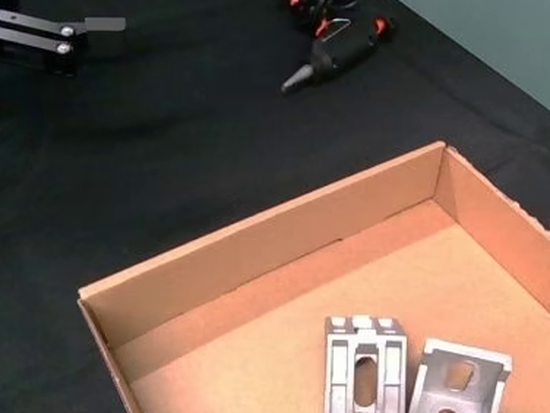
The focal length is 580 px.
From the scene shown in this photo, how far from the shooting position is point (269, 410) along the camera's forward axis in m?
0.248

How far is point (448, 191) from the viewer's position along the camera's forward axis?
0.320m

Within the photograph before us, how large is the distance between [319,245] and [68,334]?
0.426ft

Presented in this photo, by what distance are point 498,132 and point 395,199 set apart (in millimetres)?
114

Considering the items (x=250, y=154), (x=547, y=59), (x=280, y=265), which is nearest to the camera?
(x=280, y=265)

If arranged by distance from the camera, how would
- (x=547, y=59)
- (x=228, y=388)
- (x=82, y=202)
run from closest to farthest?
1. (x=228, y=388)
2. (x=82, y=202)
3. (x=547, y=59)

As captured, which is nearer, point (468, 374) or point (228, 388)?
point (468, 374)

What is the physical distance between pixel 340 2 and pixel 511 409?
31.2cm

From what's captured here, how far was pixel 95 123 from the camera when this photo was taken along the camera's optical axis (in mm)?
389

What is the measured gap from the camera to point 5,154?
1.211 ft

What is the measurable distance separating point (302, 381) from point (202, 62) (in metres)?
0.266

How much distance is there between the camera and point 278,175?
356mm

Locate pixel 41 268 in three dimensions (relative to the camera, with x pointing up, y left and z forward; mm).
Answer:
(-32, 118, 307)

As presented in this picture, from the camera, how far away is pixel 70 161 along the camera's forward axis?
365 millimetres

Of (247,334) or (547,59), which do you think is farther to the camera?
(547,59)

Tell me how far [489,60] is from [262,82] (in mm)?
514

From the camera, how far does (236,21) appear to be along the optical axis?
0.479 m

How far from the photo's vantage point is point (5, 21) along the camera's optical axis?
0.284 metres

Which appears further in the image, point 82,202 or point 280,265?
point 82,202

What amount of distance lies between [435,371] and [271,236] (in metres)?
0.102

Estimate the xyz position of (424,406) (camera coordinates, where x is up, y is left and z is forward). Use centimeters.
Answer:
(-8.6, -6.4, 23.6)

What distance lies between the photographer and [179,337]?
0.901 feet

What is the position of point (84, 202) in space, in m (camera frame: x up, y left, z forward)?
(0.001, 0.106, 0.340)
